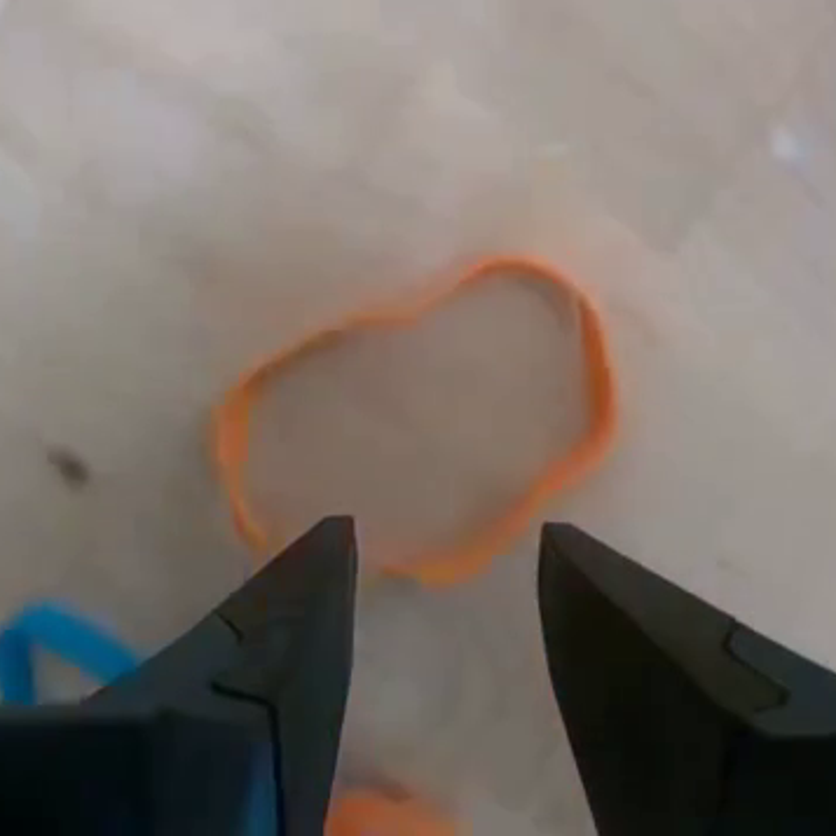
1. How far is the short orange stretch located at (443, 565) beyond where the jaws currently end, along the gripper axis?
0.5 in
